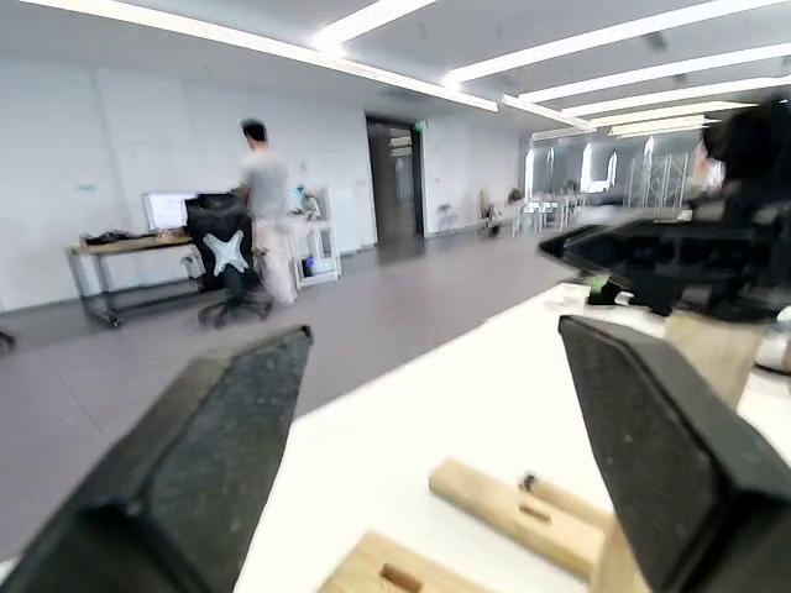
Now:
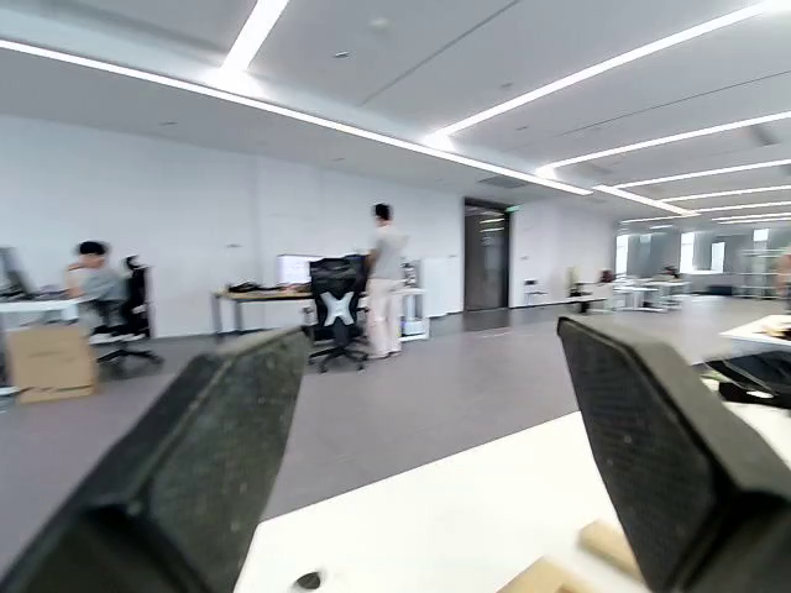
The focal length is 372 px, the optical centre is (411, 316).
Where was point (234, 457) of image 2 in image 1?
on the gripper
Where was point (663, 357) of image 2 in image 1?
on the gripper
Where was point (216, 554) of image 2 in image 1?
on the gripper
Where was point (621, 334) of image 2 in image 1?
on the gripper
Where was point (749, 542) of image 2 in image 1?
on the gripper
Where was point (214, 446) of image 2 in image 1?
on the gripper
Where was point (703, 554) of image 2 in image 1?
on the gripper
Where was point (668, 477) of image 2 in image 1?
on the gripper
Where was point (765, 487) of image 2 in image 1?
on the gripper
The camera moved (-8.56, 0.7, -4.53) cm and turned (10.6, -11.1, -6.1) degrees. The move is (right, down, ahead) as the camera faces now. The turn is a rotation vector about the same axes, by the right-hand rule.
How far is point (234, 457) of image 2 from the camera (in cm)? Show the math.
Same point in image 1: it moves with the camera, so can't triangulate
Estimated depth ≈ 6.4 cm
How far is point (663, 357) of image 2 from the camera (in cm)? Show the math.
Same point in image 1: it moves with the camera, so can't triangulate
Estimated depth ≈ 6.5 cm
